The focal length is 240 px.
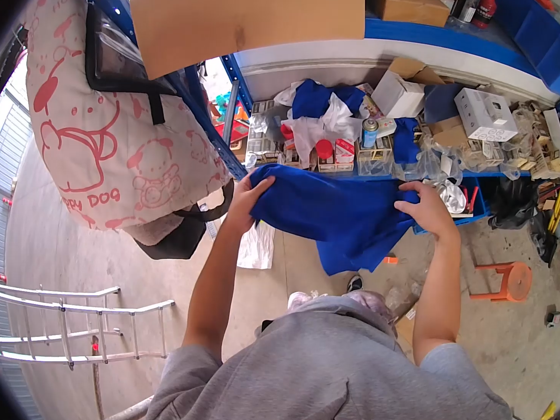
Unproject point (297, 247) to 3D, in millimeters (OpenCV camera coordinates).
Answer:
(129, 275, 1726)

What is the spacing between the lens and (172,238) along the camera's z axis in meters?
0.614

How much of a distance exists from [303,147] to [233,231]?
1.882 ft

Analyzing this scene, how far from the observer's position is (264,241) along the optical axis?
1735 mm

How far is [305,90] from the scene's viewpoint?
872 mm

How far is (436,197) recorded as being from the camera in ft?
1.241

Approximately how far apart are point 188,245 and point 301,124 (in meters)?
0.616

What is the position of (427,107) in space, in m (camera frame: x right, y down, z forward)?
(0.586, -0.430, 0.760)

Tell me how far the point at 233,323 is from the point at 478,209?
1.877 metres

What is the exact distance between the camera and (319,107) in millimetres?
876

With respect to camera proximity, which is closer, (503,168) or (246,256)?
(503,168)

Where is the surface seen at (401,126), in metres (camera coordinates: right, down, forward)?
(0.504, -0.363, 0.859)

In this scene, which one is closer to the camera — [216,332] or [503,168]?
[216,332]

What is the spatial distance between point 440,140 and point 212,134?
0.960 metres

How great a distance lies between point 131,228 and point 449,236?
674 millimetres

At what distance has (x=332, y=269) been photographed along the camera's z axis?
0.941 metres

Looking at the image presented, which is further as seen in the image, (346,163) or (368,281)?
(368,281)

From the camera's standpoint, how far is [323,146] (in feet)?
2.972

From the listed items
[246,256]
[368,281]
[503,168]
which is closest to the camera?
[503,168]

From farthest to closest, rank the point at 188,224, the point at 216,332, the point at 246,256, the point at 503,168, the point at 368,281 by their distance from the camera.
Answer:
the point at 246,256 > the point at 368,281 > the point at 503,168 > the point at 188,224 > the point at 216,332

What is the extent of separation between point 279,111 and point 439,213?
828 millimetres

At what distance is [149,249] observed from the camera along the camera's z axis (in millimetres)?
554

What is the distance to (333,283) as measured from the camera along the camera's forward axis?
1622 millimetres
